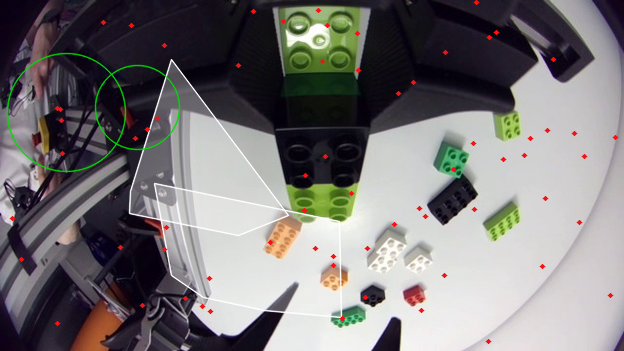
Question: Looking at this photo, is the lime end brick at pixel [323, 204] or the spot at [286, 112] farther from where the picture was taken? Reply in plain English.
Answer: I'd go with the lime end brick at pixel [323, 204].

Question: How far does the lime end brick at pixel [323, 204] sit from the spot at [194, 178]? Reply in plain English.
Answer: roughly 252 mm

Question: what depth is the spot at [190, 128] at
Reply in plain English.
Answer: Depth: 241 mm.

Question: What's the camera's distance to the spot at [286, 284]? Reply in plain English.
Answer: The camera is 365 mm from the spot at [286, 284].

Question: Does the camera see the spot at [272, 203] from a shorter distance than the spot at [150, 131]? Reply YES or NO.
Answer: NO

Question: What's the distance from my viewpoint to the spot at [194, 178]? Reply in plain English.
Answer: About 278 mm.

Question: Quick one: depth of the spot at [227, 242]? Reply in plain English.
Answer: The spot at [227, 242] sits about 330 mm away.

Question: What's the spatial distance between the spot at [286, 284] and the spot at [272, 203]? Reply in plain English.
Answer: Straight line: 169 mm.

